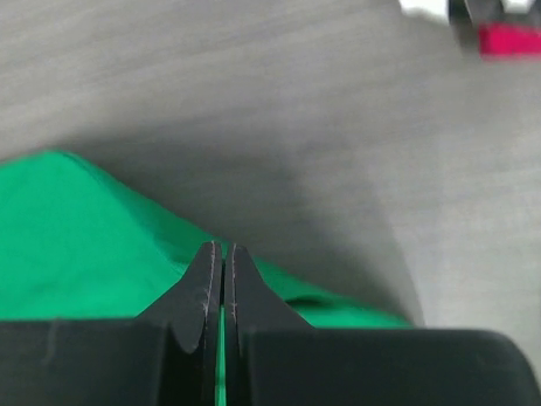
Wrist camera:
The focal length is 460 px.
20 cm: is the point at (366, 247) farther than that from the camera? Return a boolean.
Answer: true
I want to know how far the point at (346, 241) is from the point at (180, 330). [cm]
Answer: 19.7 cm
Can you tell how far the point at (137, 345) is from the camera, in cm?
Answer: 3.4 cm
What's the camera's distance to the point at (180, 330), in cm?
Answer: 7.6 cm
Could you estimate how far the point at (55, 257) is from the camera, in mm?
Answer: 302 mm
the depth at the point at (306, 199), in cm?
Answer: 26.4 cm
